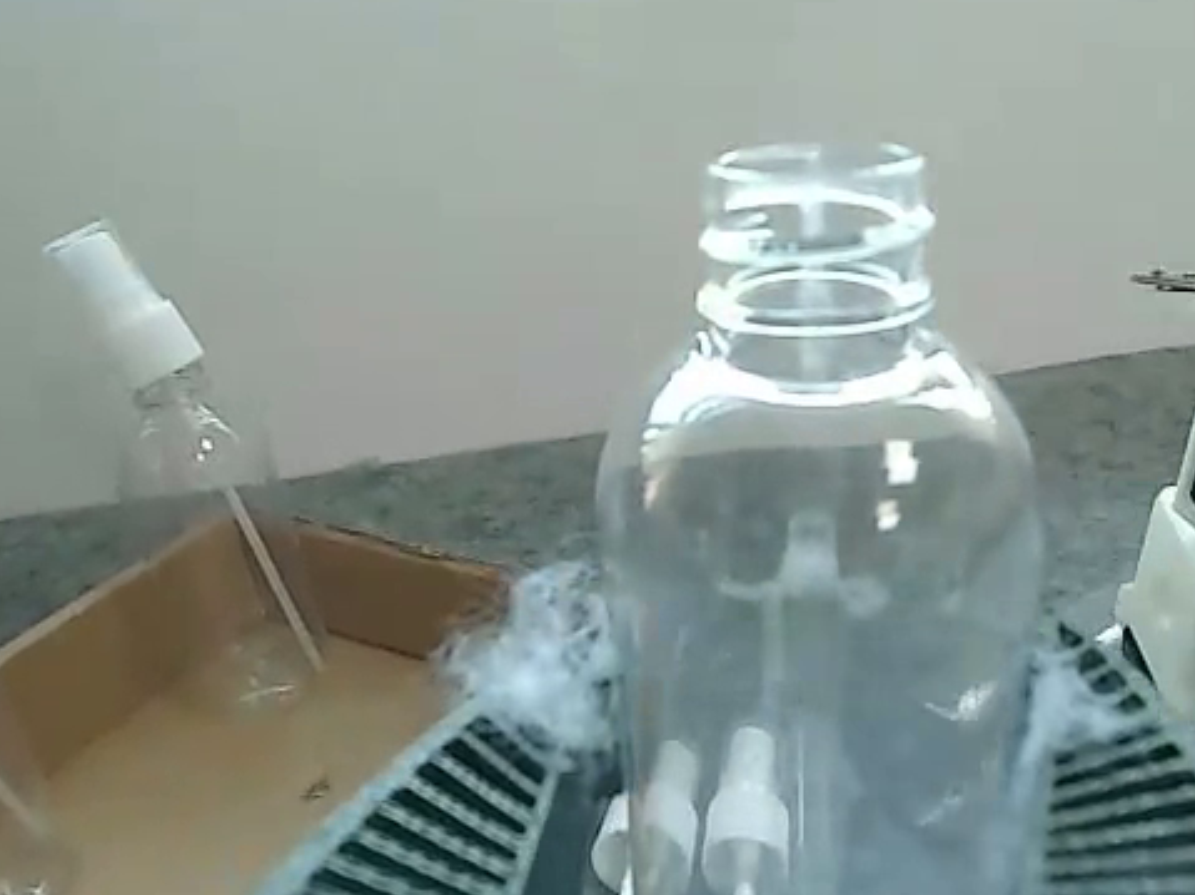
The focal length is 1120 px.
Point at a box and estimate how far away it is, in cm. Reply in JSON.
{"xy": [175, 799], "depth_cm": 30.6}
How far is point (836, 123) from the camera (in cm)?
44.2
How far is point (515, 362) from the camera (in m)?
0.462
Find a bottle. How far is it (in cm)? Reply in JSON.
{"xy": [193, 474], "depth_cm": 30.8}
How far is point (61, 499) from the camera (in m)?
0.454
